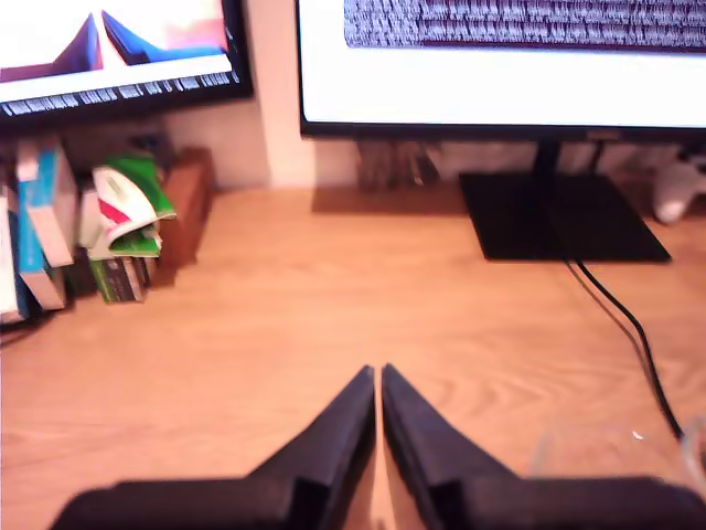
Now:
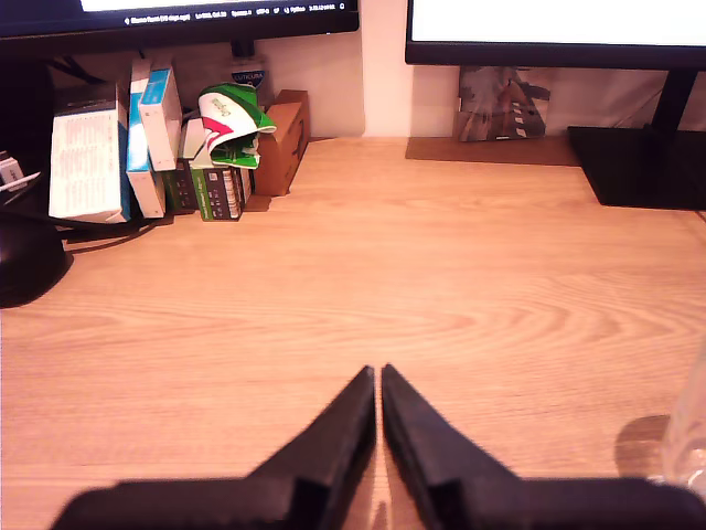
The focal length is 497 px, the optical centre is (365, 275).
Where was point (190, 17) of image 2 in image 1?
[77, 102]
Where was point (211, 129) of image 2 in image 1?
[108, 217]
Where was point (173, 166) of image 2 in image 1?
[71, 261]
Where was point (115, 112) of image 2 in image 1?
[4, 199]
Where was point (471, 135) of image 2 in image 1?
[372, 183]
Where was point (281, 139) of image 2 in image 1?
[183, 215]
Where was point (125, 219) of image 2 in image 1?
[23, 317]
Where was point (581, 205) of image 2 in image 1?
[469, 262]
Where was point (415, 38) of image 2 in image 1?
[308, 118]
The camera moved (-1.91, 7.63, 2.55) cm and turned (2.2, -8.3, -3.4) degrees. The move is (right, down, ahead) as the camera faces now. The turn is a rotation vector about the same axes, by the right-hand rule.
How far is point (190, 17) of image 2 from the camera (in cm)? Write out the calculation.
In image 1: (77, 102)
Lens distortion: small
Corrected for the turn = (77, 102) rotated by (-2.2, 8.3, 3.4) degrees = (178, 120)
Disparity in y = 120 - 17 = 103 px
Pixels from centre = 120 - 275 = -155 px
Depth = (focal length × move down - pixels from centre × move ahead) / disparity = (497 × 7.63 - (-155) × 2.55) / 103 = (3792.11 - (-395.25)) / 103 = 4187.36 / 103 = 40.7 cm
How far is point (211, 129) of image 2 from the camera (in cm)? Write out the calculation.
In image 1: (108, 217)
Lens distortion: small
Corrected for the turn = (108, 217) rotated by (-2.2, 8.3, 3.4) degrees = (197, 227)
Disparity in y = 227 - 129 = 98 px
Pixels from centre = 227 - 275 = -48 px
Depth = (focal length × move down - pixels from centre × move ahead) / disparity = (497 × 7.63 - (-48) × 2.55) / 98 = (3792.11 - (-122.4)) / 98 = 3914.51 / 98 = 39.9 cm
